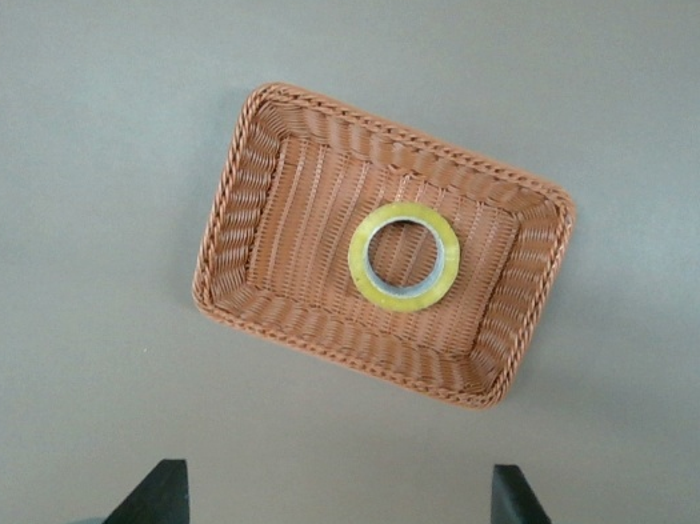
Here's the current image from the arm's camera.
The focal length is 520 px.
<question>A slot cut to match the width of the tape is used for the brown basket at (x=314, y=162). Is the slot too narrow or too wide for it?</question>
<answer>too narrow</answer>
<question>If claim one is that the tape is narrower than the brown basket at (x=314, y=162) and claim two is that the tape is wider than the brown basket at (x=314, y=162), which is accurate, claim two or claim one?</question>
<answer>claim one</answer>
